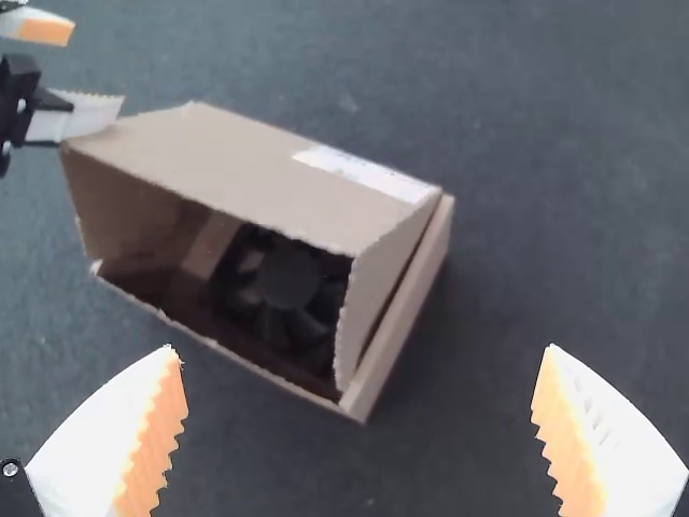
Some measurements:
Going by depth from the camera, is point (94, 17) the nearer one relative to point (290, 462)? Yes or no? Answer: no
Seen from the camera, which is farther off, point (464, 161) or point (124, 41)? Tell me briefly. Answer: Point (124, 41).
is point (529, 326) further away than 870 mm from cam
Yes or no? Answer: no
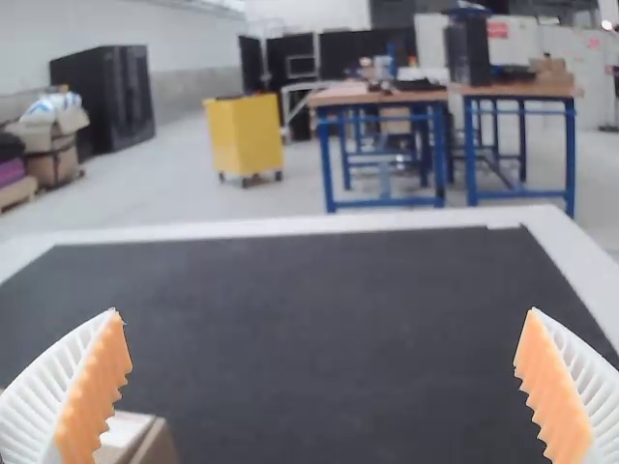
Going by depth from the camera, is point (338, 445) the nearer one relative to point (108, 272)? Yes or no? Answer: yes
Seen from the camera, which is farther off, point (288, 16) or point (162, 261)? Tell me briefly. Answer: Point (288, 16).
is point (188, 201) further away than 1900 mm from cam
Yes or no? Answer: yes
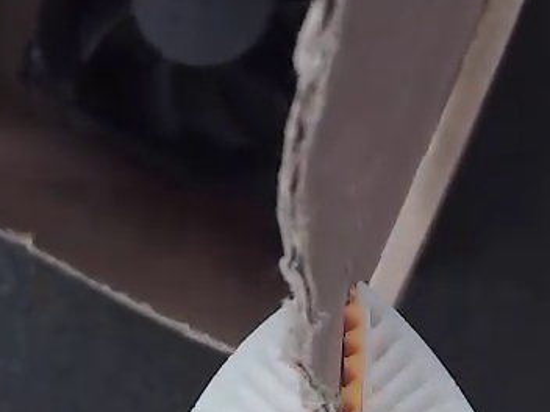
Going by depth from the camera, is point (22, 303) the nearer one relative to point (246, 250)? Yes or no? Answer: no
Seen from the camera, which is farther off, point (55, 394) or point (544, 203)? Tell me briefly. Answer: Point (55, 394).
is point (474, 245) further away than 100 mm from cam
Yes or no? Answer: yes
